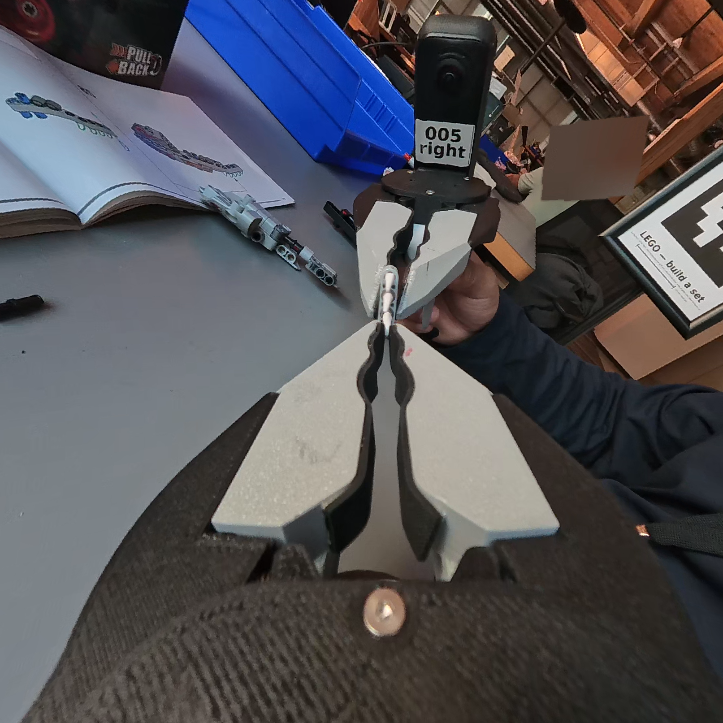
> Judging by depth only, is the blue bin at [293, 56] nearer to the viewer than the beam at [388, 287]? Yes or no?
No.
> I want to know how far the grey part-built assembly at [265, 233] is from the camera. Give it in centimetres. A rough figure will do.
~26 centimetres.
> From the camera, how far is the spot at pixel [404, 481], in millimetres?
~74 millimetres.
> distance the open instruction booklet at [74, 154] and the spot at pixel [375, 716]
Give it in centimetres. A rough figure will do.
~24 centimetres.
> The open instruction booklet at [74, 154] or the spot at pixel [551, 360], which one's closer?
The open instruction booklet at [74, 154].
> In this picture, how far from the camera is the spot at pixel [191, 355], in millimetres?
~177 millimetres.
